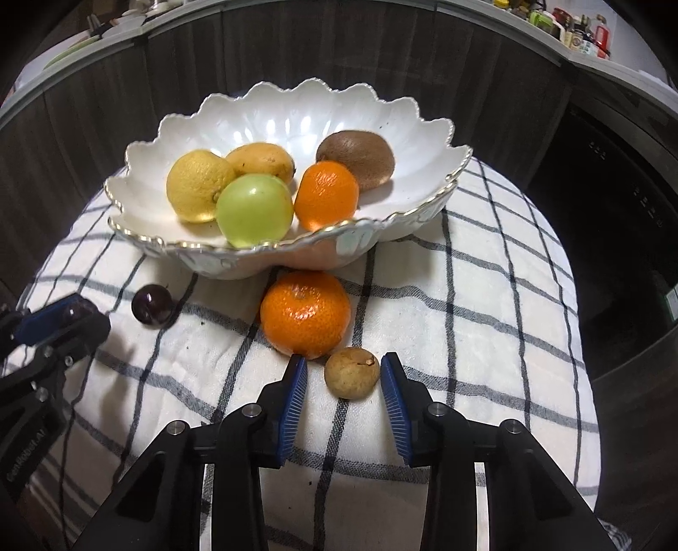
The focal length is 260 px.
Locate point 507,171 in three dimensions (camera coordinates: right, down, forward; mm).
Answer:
(507, -372, 627)

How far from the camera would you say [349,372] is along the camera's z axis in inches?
4.48

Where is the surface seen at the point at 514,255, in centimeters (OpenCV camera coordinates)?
(15.4, -3.3, 19.8)

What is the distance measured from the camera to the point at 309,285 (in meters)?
0.123

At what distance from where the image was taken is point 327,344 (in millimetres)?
120

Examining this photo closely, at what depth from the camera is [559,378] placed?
135mm

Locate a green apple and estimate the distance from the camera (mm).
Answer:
[254, 209], 134 mm

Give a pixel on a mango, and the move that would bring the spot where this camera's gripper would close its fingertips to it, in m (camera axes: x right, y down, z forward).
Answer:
(263, 158), offset (-0.062, -0.137, 0.043)

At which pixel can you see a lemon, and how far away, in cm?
(196, 185), 13.9 cm

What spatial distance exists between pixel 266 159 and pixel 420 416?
19.0 cm

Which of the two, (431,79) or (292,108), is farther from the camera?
(431,79)

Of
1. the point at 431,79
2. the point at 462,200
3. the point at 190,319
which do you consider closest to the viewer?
the point at 190,319

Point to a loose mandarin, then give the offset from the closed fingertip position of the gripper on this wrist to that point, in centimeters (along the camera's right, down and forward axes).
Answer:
[304, 313], offset (-1.9, -2.7, -1.3)

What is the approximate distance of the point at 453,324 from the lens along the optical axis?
0.155 metres

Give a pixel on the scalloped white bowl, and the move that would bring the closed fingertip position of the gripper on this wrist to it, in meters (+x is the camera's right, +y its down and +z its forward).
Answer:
(297, 106), offset (-0.056, -0.257, 0.121)

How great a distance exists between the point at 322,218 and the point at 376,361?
0.087 metres

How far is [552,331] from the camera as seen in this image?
157mm

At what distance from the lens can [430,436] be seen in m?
0.065

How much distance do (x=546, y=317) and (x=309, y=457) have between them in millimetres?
197

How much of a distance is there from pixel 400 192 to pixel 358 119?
125 mm

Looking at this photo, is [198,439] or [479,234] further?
[479,234]

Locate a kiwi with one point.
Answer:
(358, 153)

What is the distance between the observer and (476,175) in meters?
0.270
